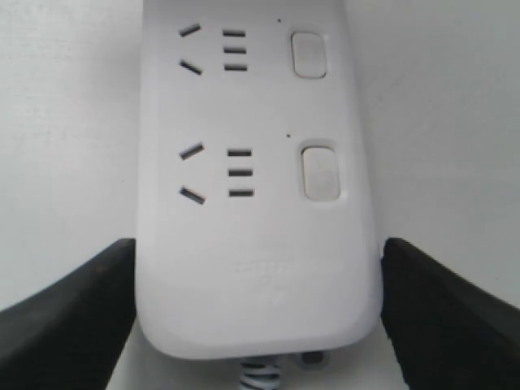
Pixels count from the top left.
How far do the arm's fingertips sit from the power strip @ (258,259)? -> 0.011 m
